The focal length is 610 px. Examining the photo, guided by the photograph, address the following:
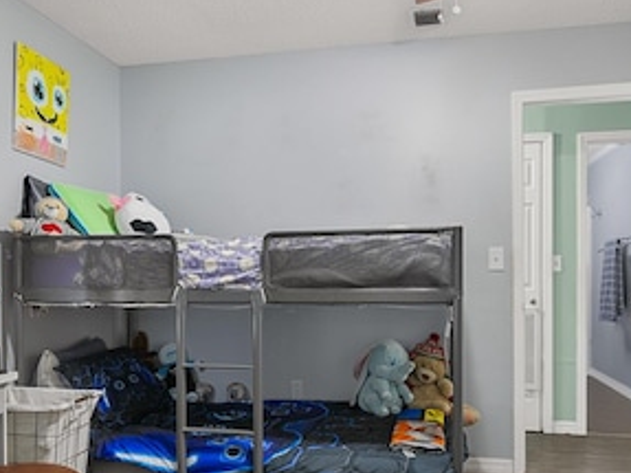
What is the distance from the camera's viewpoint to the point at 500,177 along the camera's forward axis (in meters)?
3.44

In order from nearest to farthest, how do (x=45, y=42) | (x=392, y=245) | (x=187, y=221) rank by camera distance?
(x=392, y=245) → (x=45, y=42) → (x=187, y=221)

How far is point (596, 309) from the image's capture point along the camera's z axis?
260 inches

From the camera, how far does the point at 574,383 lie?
4245 mm

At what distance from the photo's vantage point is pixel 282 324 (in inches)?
141

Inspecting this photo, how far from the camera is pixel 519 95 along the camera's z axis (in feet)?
11.2

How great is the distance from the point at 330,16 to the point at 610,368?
488cm

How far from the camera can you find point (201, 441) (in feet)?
8.93

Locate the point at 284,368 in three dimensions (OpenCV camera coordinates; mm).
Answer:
(-188, 795, 3593)

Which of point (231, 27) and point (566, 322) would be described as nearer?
point (231, 27)

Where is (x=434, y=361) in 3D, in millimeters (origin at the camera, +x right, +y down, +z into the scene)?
(628, 677, 3243)

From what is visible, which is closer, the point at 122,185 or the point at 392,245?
the point at 392,245

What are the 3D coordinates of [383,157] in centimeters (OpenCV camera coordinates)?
(39, -44, 358)

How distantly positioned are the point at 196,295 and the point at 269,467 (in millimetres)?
797

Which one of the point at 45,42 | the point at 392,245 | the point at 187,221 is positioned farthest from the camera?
the point at 187,221

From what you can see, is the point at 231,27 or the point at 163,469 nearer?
the point at 163,469

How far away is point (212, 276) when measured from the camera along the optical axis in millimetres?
2658

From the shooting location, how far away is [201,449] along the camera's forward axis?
2.65 m

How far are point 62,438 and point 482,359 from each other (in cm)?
218

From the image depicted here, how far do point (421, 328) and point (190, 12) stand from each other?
6.81ft

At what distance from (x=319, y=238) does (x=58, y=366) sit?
144cm

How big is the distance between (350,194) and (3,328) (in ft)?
6.45

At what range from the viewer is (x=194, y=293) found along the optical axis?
266 centimetres
